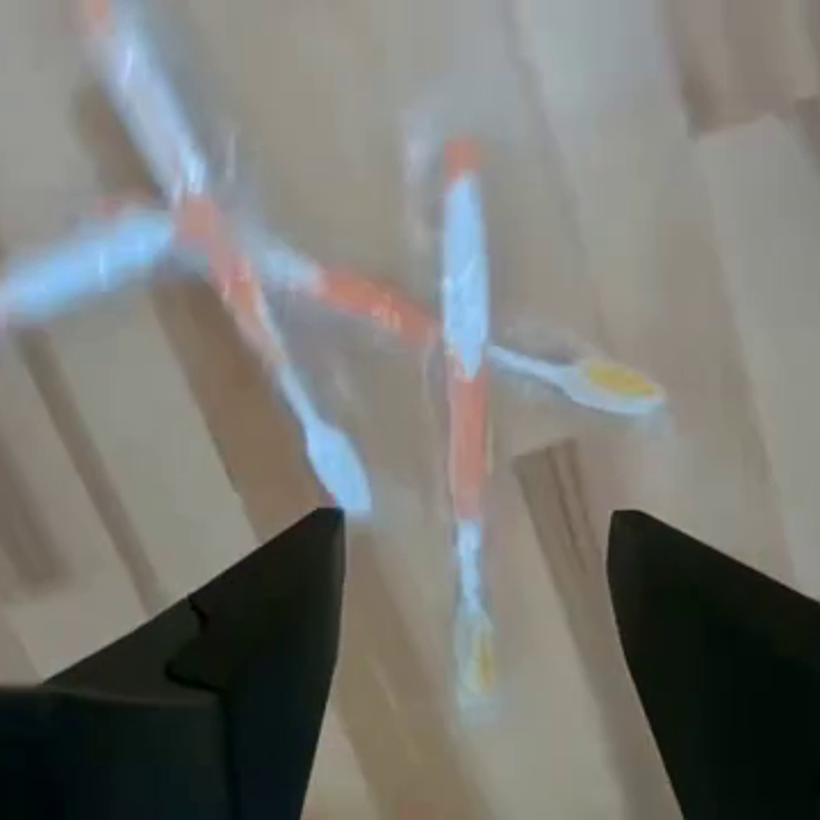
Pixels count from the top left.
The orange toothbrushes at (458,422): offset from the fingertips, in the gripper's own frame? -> 0.5cm right / 3.4cm down / 13.2cm forward
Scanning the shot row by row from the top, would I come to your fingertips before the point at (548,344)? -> no
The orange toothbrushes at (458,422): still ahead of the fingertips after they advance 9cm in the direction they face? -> yes
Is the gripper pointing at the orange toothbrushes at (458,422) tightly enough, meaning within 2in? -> yes
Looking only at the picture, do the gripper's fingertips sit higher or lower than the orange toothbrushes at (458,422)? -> lower
